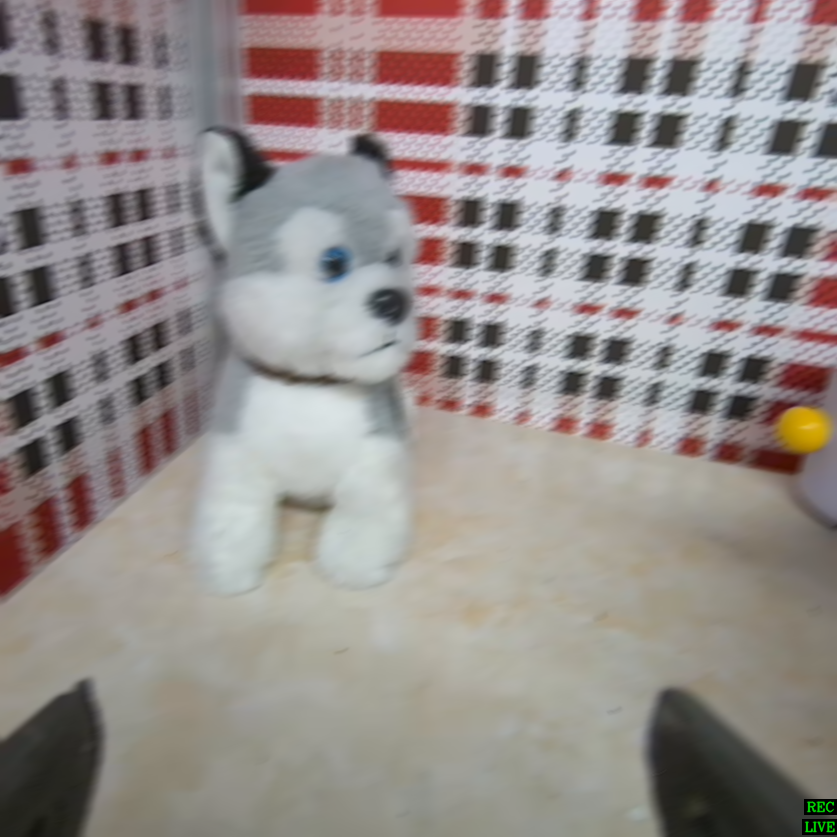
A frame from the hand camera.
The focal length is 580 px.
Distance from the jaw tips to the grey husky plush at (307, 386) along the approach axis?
20.2 centimetres

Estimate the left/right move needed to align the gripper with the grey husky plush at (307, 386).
left by 3.0 centimetres

